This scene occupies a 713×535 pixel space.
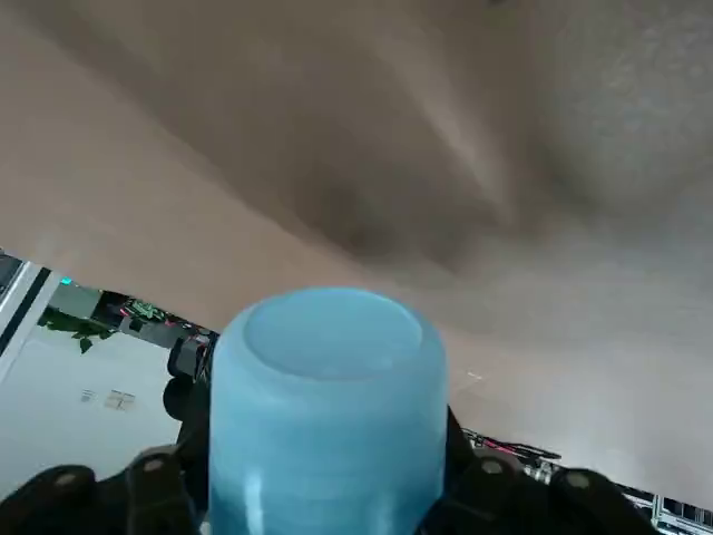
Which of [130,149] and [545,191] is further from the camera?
[130,149]

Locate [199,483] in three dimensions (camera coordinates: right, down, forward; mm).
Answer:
(-42, 56, 114)

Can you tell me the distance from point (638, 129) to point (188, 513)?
10.0 cm

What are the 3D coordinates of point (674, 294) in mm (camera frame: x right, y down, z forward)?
(79, 5, 107)

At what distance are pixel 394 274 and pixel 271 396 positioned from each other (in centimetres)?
8.6

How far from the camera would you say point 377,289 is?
0.186 m

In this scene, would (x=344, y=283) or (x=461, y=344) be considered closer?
(x=344, y=283)

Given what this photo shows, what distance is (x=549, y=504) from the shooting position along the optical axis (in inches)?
3.75

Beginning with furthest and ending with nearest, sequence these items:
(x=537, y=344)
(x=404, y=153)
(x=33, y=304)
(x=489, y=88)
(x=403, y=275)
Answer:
(x=33, y=304) → (x=537, y=344) → (x=403, y=275) → (x=404, y=153) → (x=489, y=88)

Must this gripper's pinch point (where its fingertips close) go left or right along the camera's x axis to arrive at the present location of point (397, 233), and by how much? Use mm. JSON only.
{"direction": "right", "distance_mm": 20}

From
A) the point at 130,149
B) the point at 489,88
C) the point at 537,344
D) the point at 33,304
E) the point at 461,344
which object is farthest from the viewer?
the point at 33,304

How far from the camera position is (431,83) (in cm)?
7.2

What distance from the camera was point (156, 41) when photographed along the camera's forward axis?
0.085 m

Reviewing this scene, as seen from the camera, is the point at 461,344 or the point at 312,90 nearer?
the point at 312,90

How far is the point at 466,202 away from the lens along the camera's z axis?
103mm

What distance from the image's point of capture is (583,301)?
0.423ft

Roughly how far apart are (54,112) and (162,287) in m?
0.307

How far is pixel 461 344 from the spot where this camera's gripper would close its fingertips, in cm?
10.2

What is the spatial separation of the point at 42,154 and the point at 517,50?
0.178 meters

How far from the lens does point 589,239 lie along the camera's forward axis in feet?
0.319

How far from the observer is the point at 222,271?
0.857ft

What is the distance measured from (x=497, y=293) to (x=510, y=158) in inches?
2.86

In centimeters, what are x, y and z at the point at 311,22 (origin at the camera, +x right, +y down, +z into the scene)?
(-0.8, -4.0, 6.9)

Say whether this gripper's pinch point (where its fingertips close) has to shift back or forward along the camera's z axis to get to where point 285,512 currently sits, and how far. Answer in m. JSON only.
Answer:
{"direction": "back", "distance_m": 0.065}

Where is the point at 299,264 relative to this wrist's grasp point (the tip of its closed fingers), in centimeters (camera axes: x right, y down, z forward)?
(-1.8, -5.5, 3.9)

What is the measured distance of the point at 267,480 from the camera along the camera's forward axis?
9.1cm

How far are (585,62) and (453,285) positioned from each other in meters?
0.101
